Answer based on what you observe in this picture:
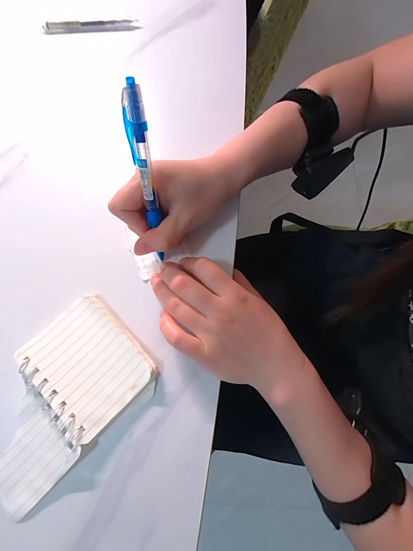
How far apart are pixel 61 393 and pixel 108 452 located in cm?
6.2

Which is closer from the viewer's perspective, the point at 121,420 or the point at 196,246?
the point at 121,420

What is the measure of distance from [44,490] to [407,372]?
0.377 meters

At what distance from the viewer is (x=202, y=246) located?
24.4cm

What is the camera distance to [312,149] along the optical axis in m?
0.258

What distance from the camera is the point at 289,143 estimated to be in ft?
0.783

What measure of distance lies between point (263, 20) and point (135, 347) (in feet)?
1.760

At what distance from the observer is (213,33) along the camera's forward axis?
359 mm

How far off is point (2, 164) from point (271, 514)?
1.186 m

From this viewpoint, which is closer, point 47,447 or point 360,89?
point 47,447

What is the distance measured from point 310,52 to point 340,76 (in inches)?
32.04

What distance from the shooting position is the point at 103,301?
22.7 cm

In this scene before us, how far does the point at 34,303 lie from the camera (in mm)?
260

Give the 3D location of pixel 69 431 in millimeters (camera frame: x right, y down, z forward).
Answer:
(-110, 125, 189)

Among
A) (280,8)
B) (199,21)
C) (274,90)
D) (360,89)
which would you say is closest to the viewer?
(360,89)

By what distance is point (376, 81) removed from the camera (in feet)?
0.788

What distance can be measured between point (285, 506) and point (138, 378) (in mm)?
1007

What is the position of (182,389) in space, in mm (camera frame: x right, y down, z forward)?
(-21, 99, 204)

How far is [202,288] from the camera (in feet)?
0.638

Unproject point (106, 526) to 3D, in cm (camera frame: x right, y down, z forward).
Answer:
(-7.7, 19.3, 17.9)

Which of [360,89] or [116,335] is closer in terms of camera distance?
[116,335]

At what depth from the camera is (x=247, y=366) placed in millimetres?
194

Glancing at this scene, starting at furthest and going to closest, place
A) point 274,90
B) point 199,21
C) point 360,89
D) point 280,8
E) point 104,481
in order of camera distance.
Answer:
point 274,90 → point 280,8 → point 199,21 → point 360,89 → point 104,481
